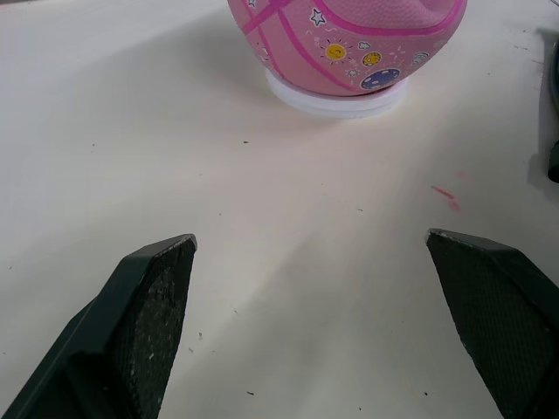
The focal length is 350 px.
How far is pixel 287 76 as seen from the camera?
0.777 feet

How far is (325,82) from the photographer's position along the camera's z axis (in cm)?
23.0

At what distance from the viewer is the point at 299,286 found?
6.50 inches

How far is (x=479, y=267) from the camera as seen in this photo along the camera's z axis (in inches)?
3.05

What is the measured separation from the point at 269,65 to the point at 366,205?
0.398 feet

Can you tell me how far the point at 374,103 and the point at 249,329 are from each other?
19.7cm

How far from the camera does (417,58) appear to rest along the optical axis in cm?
21.7

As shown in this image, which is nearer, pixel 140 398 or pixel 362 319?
pixel 140 398

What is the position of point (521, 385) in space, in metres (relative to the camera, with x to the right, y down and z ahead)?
(0.046, 0.033, 0.065)

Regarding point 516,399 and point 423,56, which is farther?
point 423,56

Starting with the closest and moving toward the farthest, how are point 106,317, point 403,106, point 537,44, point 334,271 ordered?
point 106,317 → point 334,271 → point 403,106 → point 537,44

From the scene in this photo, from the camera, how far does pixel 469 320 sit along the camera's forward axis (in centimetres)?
8.2

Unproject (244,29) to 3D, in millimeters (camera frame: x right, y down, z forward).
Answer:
(-24, -120, 227)

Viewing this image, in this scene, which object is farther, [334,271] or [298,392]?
[334,271]

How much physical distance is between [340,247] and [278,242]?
0.032 meters

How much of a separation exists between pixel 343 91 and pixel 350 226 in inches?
4.16

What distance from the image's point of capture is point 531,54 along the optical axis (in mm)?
340

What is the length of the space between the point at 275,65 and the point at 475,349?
0.207 m

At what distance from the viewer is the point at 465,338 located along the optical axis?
0.084m

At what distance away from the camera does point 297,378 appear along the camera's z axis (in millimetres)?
138

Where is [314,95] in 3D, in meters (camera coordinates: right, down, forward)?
(0.026, -0.086, 0.257)

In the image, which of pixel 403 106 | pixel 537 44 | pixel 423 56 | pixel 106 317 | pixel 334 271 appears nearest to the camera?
pixel 106 317

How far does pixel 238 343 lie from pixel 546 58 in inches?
15.60
